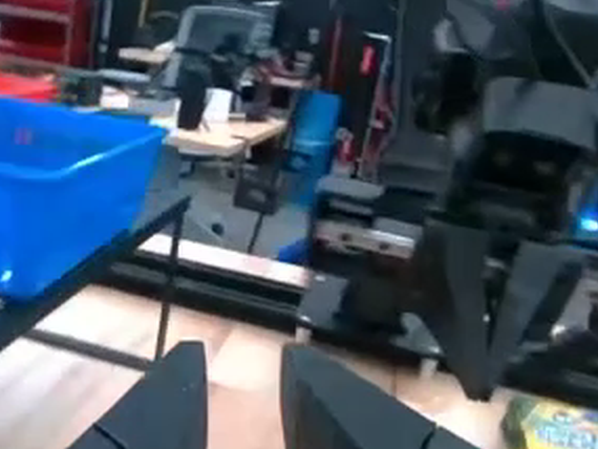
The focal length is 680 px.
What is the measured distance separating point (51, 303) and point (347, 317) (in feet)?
1.22

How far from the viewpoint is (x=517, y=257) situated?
0.33 m

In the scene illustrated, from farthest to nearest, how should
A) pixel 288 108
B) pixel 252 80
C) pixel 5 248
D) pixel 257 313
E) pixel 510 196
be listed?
pixel 288 108 → pixel 252 80 → pixel 257 313 → pixel 510 196 → pixel 5 248

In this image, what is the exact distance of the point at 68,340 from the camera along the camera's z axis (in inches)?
20.06

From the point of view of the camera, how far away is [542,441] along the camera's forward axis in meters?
0.47

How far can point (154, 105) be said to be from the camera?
2.05 meters

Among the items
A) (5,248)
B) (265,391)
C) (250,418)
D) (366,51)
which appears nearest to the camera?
(5,248)

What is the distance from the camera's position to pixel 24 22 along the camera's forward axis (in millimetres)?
4484

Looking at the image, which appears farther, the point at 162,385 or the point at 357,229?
the point at 357,229

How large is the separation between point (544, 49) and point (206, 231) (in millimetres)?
3044

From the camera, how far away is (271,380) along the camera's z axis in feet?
1.71

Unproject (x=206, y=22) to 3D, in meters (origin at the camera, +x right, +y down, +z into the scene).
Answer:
(-0.371, -0.791, 2.675)

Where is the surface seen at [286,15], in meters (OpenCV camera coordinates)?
(-0.102, -1.309, 4.383)

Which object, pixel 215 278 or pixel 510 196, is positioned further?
pixel 215 278

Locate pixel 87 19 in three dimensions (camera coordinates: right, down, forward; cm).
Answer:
(-145.5, -140.3, 454.0)

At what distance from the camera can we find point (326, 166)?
12.234 ft

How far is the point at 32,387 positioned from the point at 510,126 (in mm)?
335

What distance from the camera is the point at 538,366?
0.59 m

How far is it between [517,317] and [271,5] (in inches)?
169.50

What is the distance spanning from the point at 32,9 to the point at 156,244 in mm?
4334

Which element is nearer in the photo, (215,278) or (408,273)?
(408,273)

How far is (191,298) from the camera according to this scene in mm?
619

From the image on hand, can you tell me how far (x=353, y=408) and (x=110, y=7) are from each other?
4.86 metres
